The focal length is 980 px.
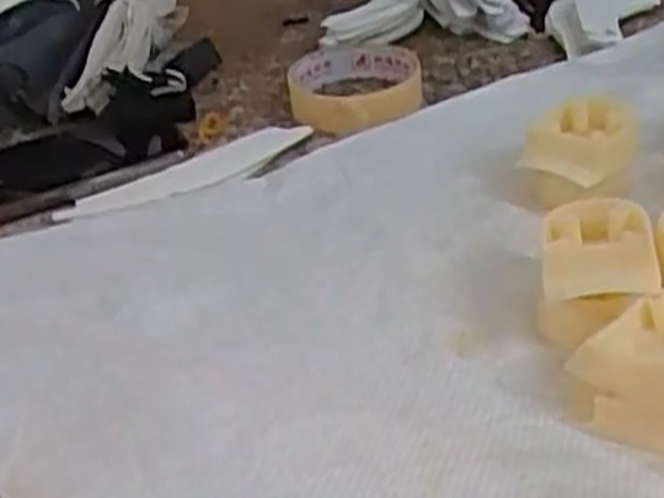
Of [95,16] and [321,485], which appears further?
[95,16]

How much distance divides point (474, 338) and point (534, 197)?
11.7cm

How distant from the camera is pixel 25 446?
387mm

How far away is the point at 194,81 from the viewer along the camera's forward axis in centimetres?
64.9

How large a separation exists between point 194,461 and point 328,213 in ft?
0.638

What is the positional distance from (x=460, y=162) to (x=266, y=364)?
0.199 meters

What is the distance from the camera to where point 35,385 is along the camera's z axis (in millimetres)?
412

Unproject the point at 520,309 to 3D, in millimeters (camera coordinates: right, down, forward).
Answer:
(84, 27, 437)

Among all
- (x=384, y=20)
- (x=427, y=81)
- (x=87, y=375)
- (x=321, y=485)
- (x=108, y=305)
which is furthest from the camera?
(x=384, y=20)

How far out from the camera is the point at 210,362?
418 mm

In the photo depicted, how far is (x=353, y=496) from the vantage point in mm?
347

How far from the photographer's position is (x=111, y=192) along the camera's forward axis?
1.837 feet

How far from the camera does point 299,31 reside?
0.752 meters

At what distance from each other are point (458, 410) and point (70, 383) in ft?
0.526

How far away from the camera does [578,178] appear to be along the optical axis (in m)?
0.500

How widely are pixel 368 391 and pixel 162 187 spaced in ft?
0.704

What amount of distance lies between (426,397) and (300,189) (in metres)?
0.184

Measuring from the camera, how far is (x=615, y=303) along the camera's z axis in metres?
0.394

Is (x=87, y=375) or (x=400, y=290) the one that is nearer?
(x=87, y=375)

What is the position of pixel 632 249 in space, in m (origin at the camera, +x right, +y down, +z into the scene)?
(0.121, 0.000, 0.393)

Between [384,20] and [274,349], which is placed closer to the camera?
[274,349]

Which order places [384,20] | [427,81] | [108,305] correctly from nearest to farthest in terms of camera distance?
[108,305]
[427,81]
[384,20]

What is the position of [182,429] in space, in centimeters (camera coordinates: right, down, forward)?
(-5.8, 7.0, 37.9)
